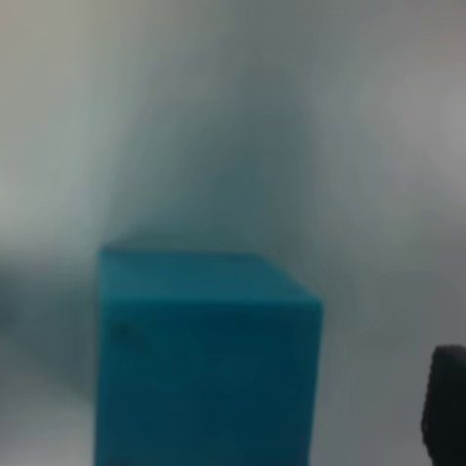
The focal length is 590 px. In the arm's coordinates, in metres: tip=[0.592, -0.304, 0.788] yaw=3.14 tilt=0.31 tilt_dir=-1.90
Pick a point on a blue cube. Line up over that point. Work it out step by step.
Blue cube: at (207, 355)
Going straight down, the gripper lands at: (187, 381)
Offset right in the picture: about 0.001 m
Offset up in the picture: about 0.011 m
Picture right, in the arm's axes = (cos(yaw), sin(yaw)) = (cos(3.14), sin(3.14)) = (-1.000, 0.002)
Picture up, in the arm's axes = (-sin(yaw), cos(yaw)) = (-0.002, -1.000)
Move = offset right * picture right + offset up * picture up = 0.001 * (-1.000, 0.002) + 0.011 * (-0.002, -1.000) = (-0.001, -0.011) m
New position = tip + move = (0.592, -0.304) + (-0.001, -0.011) = (0.591, -0.315) m
Length of the move = sqrt((-0.001)^2 + (-0.011)^2) = 0.011 m
Lined up to begin with (within 0.02 m)? 0.011 < 0.02, so yes
